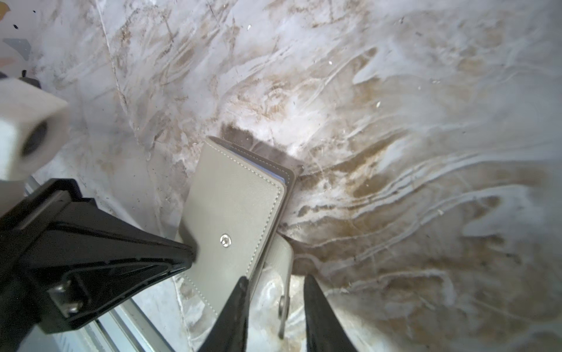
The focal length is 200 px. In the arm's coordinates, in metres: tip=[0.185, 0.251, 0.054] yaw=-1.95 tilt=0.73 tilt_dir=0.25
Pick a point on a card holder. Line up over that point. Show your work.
Card holder: at (241, 188)
Spot straight below the gripper: (302, 263)
Offset right in the image ≈ -0.032 m
Offset up in the image ≈ 0.044 m
Image right, in the arm's axes = (cos(yaw), sin(yaw)) = (cos(-1.95), sin(-1.95)) = (-0.370, -0.929)
Image up, in the arm's axes = (-sin(yaw), cos(yaw)) = (0.929, -0.370)
Move = offset right × image right + offset up × image up = -0.032 × (-0.370, -0.929) + 0.044 × (0.929, -0.370) = (0.053, 0.013) m
Target = tip + move = (0.185, 0.251) + (0.053, 0.013) = (0.238, 0.264) m
Distance to move = √(0.053² + 0.013²) = 0.055 m
Lined up before the move (within 0.02 m)? 0.055 ≥ 0.02, so no
